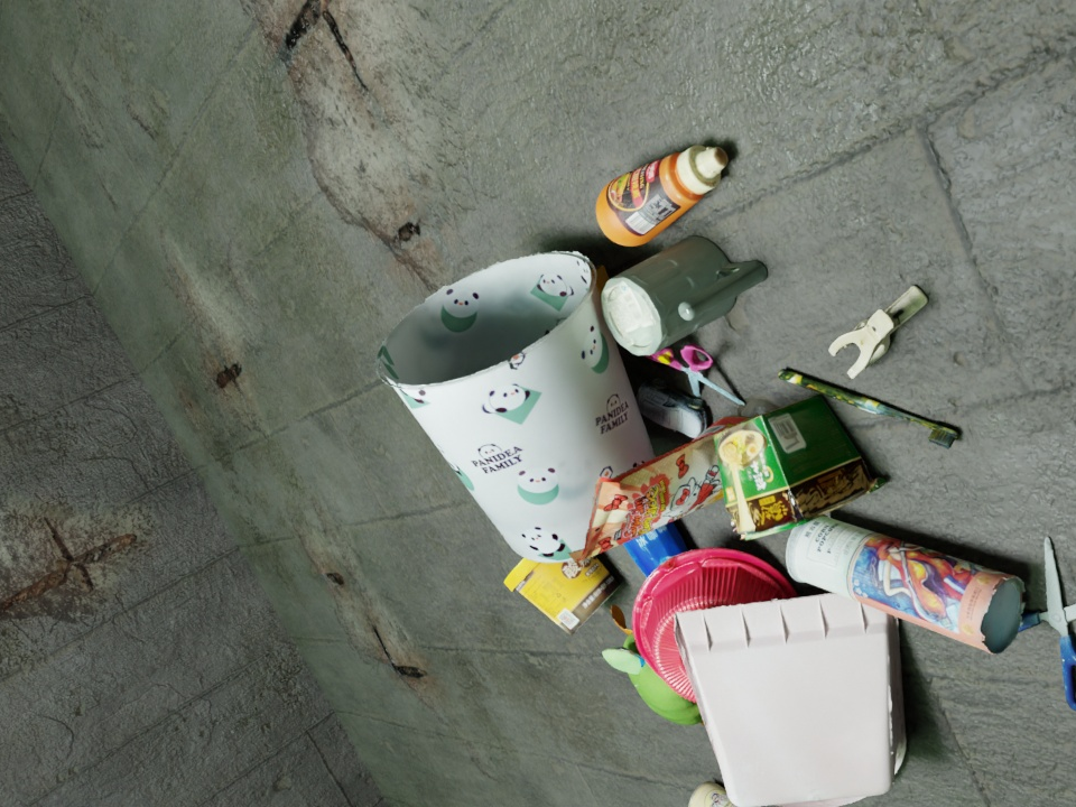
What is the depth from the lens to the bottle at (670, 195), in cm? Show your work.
Opposite edges: (605, 236), (718, 146)
True size across the line of sight ≈ 13.2 cm
Apparent size = √((718 - 605)² + (236 - 146)²) = 144 px
Focal length ≈ 1030 px
Depth = focal length · true size / apparent size = 1030 · 13.2 / 144 = 94.4 cm
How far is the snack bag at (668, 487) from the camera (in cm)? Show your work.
Opposite edges: (572, 556), (744, 417)
True size across the line of sight ≈ 21.7 cm
Apparent size = √((744 - 572)² + (556 - 417)²) = 221 px
Depth = focal length · true size / apparent size = 1030 · 21.7 / 221 = 101.1 cm
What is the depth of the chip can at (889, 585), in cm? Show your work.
Opposite edges: (785, 545), (1021, 620)
True size across the line of sight ≈ 22.4 cm
Apparent size = √((1021 - 785)² + (620 - 545)²) = 248 px
Depth = focal length · true size / apparent size = 1030 · 22.4 / 248 = 93.0 cm
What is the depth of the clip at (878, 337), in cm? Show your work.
Opposite edges: (831, 355), (921, 288)
True size across the line of sight ≈ 9.3 cm
Apparent size = √((921 - 831)² + (355 - 288)²) = 112 px
Depth = focal length · true size / apparent size = 1030 · 9.3 / 112 = 85.5 cm
